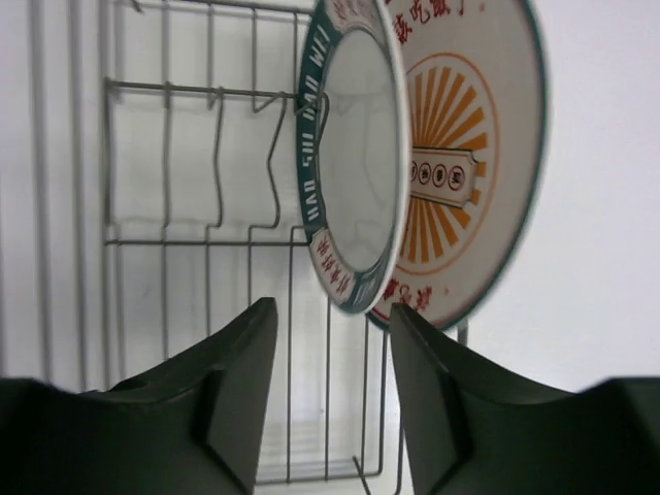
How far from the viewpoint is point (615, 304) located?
0.383 m

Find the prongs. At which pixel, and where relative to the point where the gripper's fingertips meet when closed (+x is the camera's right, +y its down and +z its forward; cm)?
(216,156), offset (-8.9, -9.5, 15.8)

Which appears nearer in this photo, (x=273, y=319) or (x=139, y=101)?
(x=273, y=319)

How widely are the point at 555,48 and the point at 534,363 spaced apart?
0.927 ft

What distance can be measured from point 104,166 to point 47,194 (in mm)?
44

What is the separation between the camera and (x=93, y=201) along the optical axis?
11.67 inches

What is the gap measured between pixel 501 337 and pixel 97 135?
1.207 ft

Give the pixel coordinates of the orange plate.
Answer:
(464,175)

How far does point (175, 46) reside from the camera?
0.297 meters

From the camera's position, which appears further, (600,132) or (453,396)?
(600,132)

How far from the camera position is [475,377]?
3.10 inches

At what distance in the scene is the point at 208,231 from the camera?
311mm

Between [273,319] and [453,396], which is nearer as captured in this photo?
[453,396]

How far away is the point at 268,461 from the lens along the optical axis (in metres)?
0.334

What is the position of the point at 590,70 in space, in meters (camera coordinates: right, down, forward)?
(0.228, -0.164, 0.361)

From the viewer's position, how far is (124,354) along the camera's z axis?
30.8cm

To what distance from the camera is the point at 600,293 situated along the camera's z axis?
1.243ft

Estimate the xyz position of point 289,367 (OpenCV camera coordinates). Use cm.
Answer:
(-3.9, 9.3, 32.9)

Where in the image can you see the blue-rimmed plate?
(351, 155)

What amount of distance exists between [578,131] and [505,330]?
191 millimetres
